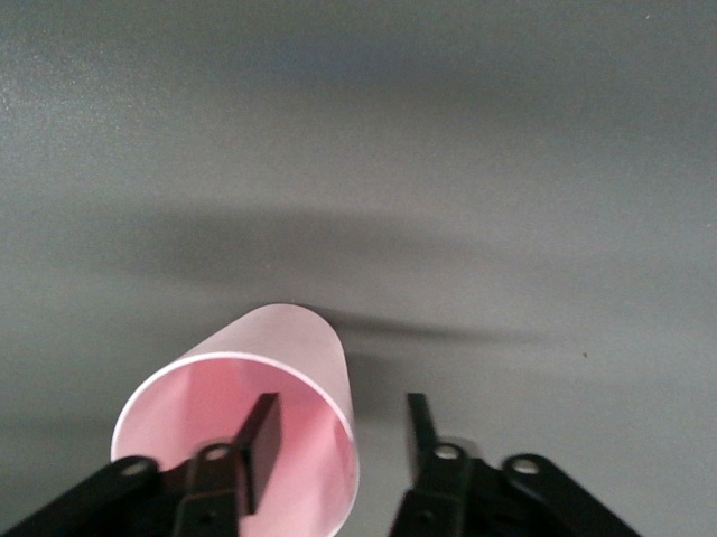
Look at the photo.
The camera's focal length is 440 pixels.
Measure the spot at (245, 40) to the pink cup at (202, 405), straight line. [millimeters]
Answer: From the spot at (245, 40) to the pink cup at (202, 405) it is 151 mm.
